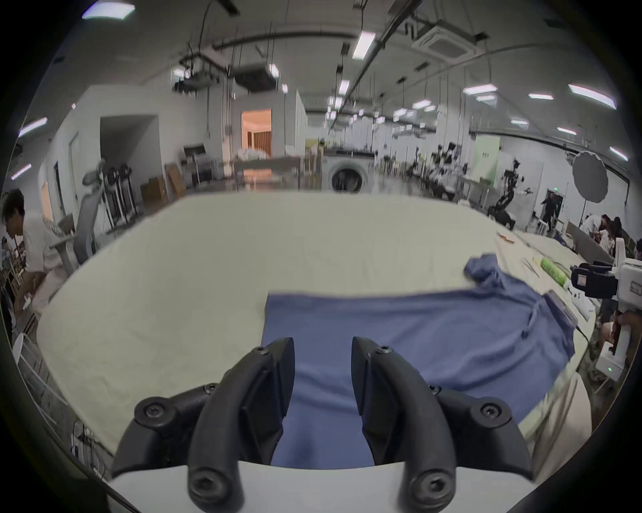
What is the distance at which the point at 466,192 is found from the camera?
4.812 meters

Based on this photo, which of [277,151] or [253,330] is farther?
[277,151]

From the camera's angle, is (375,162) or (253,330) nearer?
(253,330)

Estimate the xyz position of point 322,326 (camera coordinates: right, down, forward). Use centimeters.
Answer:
(0.1, 10.6, 27.7)

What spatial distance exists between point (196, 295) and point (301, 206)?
58.4 cm

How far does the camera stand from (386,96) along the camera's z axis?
5.963 metres

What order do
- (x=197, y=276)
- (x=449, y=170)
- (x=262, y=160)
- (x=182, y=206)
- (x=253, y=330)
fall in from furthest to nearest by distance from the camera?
(x=449, y=170) > (x=262, y=160) > (x=182, y=206) > (x=197, y=276) > (x=253, y=330)

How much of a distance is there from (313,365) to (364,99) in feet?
30.127

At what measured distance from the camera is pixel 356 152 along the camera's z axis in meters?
1.835

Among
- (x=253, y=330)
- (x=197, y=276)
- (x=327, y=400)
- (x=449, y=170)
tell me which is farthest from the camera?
(x=449, y=170)

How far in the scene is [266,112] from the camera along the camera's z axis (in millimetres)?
5204

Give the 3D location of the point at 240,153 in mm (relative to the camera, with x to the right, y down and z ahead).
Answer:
(-897, -1148, 1788)

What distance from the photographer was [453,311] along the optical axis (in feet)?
0.961

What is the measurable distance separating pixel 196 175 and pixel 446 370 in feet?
21.114

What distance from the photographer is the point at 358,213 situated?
736 millimetres

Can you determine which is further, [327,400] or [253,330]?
[253,330]

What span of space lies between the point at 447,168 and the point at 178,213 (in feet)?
17.944

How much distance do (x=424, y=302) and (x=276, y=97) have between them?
744.3 centimetres

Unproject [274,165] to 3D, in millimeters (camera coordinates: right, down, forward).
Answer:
(-515, -995, 1863)

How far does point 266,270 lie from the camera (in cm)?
39.1

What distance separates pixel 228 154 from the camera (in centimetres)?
554.4

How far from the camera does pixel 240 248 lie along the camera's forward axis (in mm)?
464

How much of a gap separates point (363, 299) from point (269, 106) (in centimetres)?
737.4
